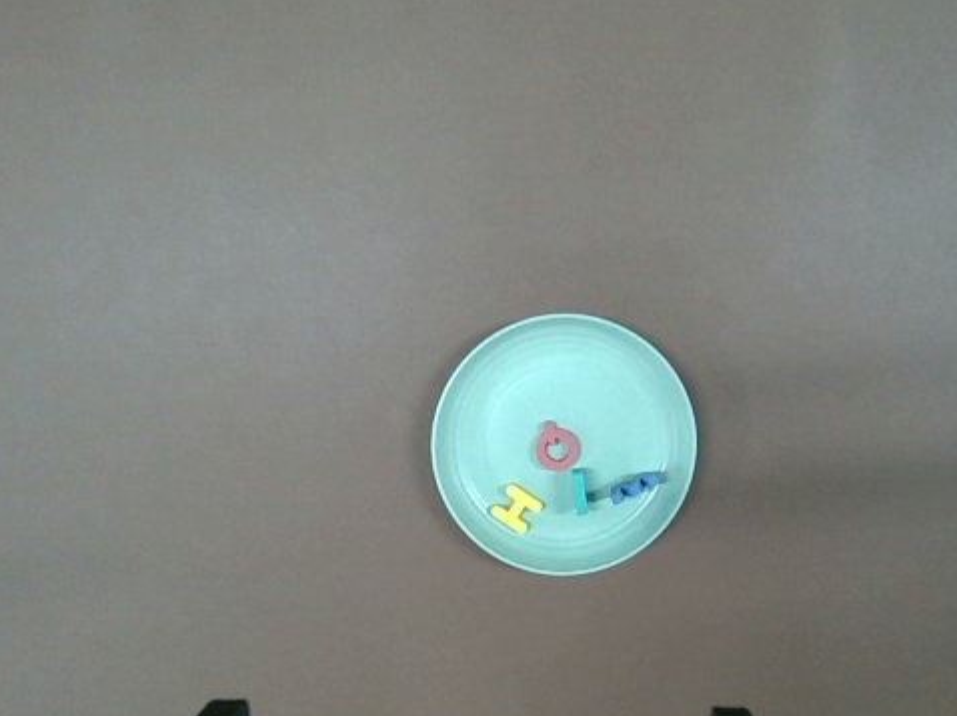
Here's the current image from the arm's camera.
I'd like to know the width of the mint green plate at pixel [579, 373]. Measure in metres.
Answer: 0.198 metres
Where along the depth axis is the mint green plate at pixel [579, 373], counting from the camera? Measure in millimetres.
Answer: 599 millimetres
